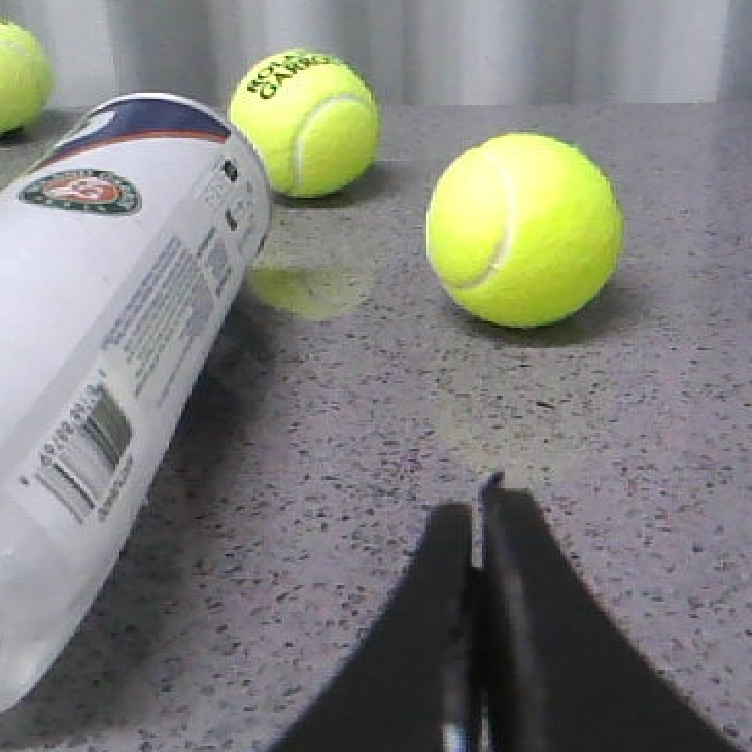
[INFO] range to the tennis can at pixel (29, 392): 196 mm.
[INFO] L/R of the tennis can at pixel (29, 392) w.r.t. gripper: Left.
